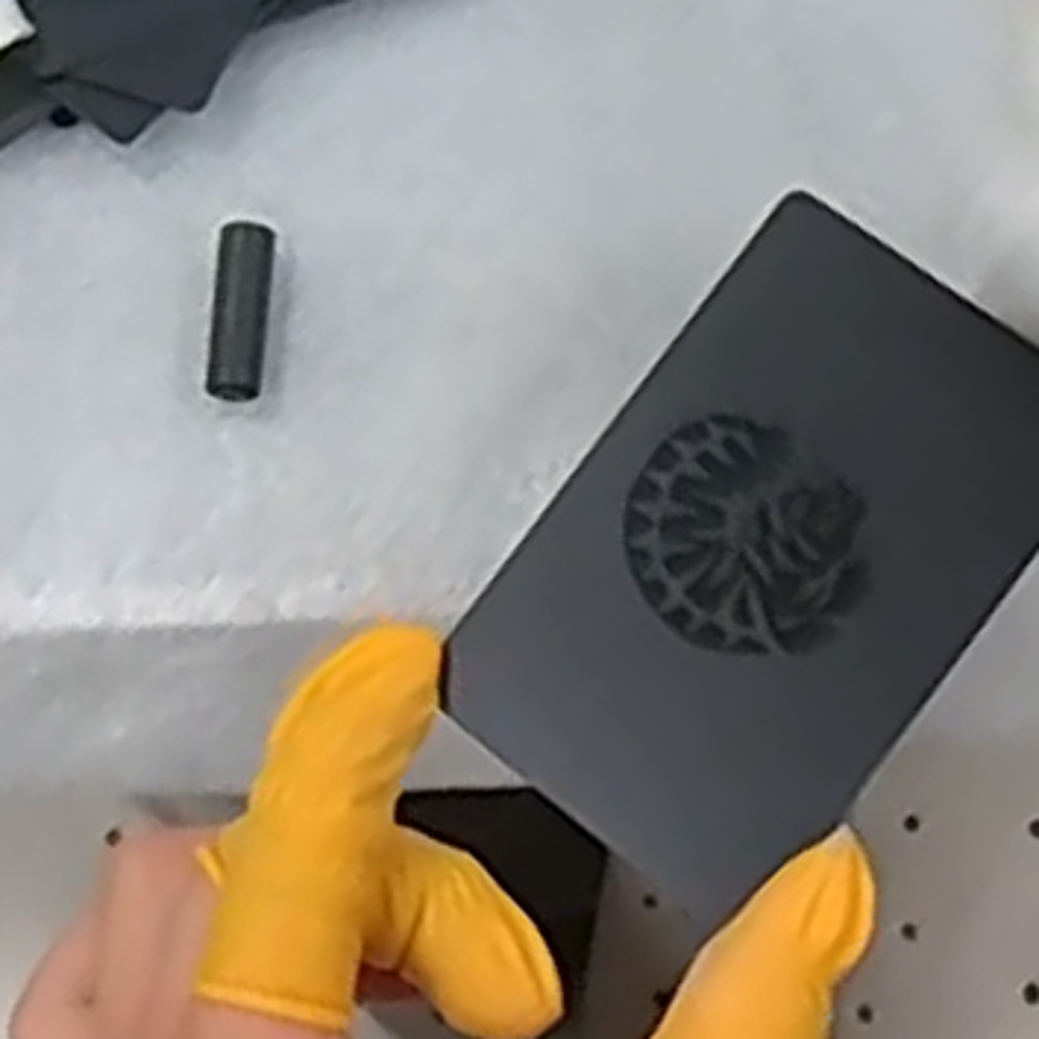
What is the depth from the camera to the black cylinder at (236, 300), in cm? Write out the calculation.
Edge pixels: (248, 220), (232, 403)
Actual size parallel to the image plane: about 3.2 cm
Size in the image = sqrt((248 - 232)^2 + (403 - 220)^2) = 184 px
Focal length: about 1840 px
Distance from the camera = focal length * actual size / size in the image = 1840 * 3.2 / 184 = 32.0 cm
